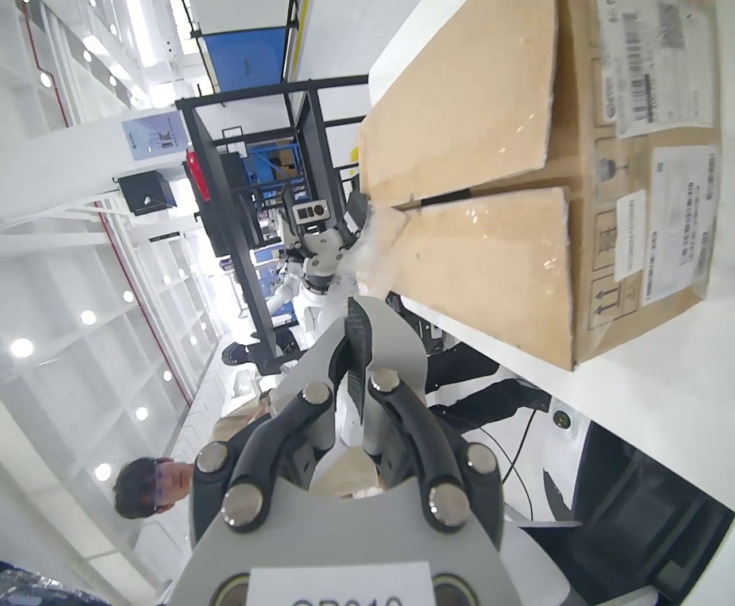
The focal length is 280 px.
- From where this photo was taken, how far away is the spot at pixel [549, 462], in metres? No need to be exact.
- 0.79m.
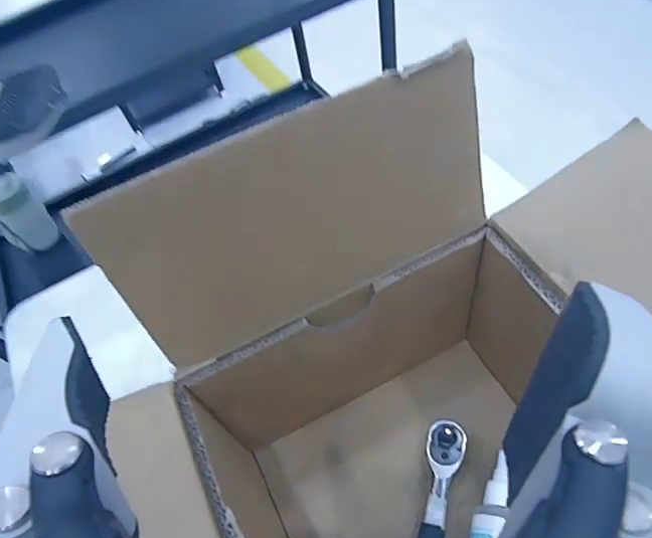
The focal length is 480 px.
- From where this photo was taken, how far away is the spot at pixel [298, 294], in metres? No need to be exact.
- 0.31m.
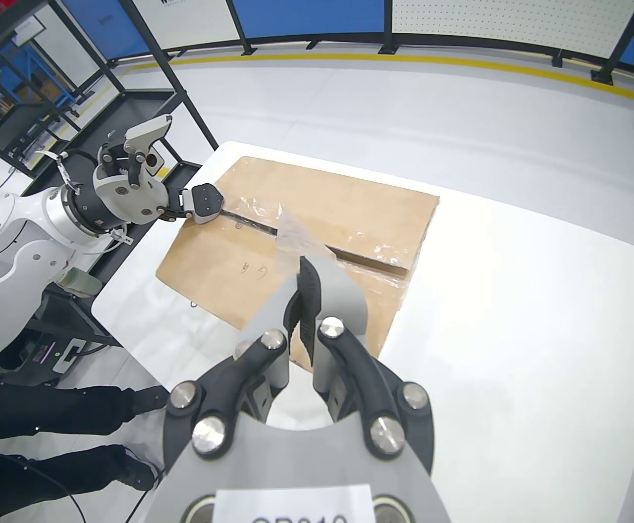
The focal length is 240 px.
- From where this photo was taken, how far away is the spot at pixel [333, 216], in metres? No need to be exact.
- 0.30m.
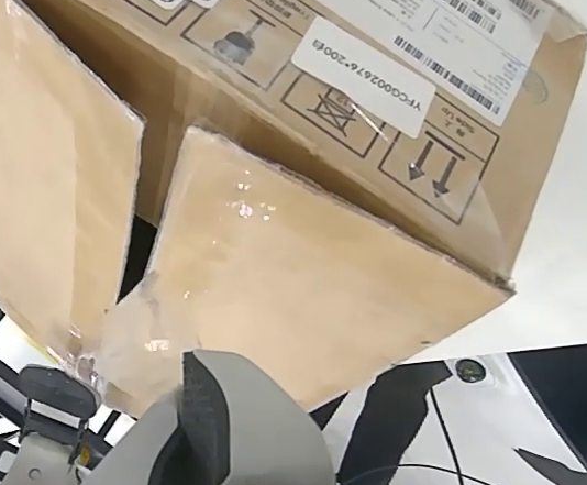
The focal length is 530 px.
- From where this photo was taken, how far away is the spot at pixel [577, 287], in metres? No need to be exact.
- 0.37m.
